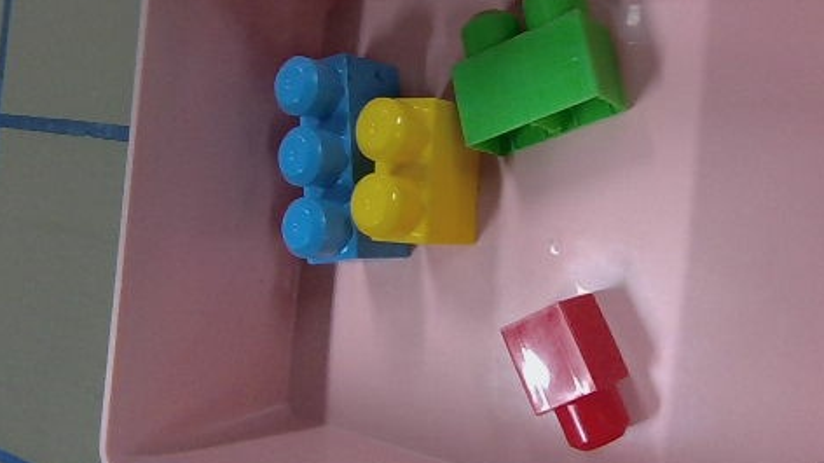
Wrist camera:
If the wrist rolled 180 degrees so the camera is upside down, would the blue block located at (325, 91) show up to the right or left of the red block located at (569, 362)?
1) right
2) left
=> 1
If something were placed exactly halfway between the red block located at (569, 362) and the blue block located at (325, 91), would it appear to the right of the red block located at (569, 362)?
1) no
2) yes
=> 1
When a scanner sweeps this picture from top to bottom, does it reach the red block located at (569, 362) later than the blue block located at (325, 91)?
1) yes
2) no
=> 1
